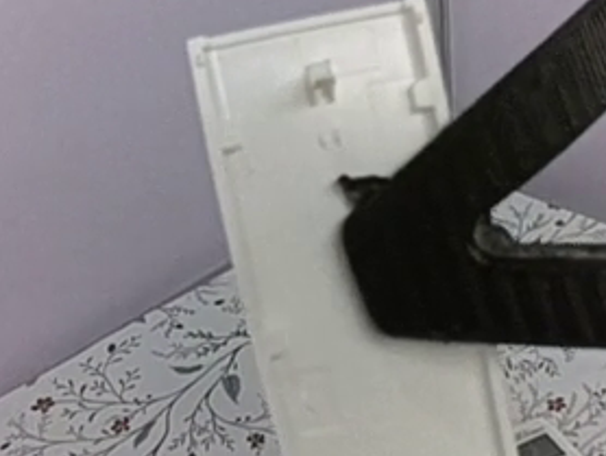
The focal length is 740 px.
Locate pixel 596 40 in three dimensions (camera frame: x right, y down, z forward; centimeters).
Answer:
(3.1, -2.0, 7.2)

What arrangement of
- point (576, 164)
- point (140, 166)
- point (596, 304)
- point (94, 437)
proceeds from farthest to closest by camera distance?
point (576, 164) > point (140, 166) > point (94, 437) > point (596, 304)

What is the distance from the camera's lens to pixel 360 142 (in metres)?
0.087

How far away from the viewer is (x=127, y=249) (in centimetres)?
64.5

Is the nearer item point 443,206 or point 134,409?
point 443,206

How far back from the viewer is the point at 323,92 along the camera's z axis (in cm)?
8.6

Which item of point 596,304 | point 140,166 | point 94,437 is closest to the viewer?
point 596,304

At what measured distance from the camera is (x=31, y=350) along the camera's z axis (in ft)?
1.990

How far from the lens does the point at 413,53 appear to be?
0.283 ft

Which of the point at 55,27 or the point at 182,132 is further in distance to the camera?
the point at 182,132

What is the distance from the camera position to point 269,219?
0.286 ft

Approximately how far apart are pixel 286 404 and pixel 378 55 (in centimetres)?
4.3

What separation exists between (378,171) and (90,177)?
1.778 ft

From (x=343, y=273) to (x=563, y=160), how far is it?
0.726m

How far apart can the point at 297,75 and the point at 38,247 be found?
54.3 centimetres

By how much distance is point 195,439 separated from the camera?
519 millimetres

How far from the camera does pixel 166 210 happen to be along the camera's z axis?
2.169 feet

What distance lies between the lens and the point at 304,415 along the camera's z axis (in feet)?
0.290

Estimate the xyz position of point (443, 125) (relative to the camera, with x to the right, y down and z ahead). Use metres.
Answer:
(0.016, -0.011, 0.082)

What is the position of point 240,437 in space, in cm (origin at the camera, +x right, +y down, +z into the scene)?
(-4.6, 14.8, 51.5)

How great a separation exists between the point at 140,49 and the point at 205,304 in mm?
227

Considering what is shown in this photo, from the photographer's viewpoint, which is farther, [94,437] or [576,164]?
[576,164]
